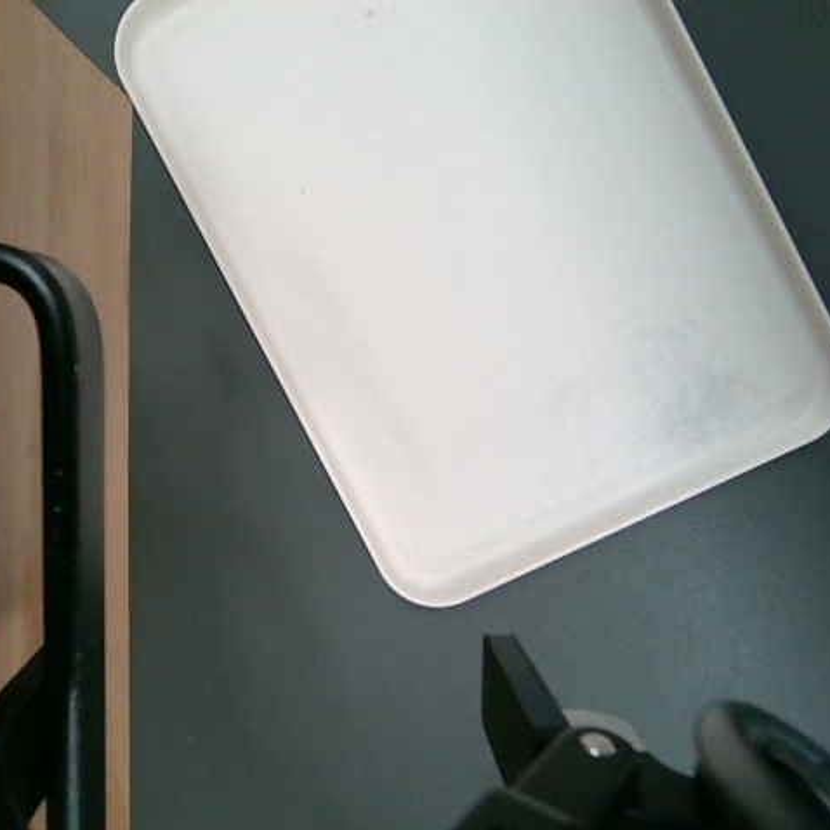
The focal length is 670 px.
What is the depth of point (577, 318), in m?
0.362
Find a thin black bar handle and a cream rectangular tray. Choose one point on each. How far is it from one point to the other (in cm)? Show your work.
Thin black bar handle: at (52, 290), depth ≈ 12.3 cm
Cream rectangular tray: at (488, 221), depth ≈ 36.3 cm
Offset across the image ≈ 16.3 cm
Depth offset = 36.3 - 12.3 = 24.0 cm
Total distance = sqrt(offset across the image^2 + depth offset^2) = sqrt(16.3^2 + 24.0^2) = 29.0 cm
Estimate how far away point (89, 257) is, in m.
0.219
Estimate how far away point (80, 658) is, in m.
0.121
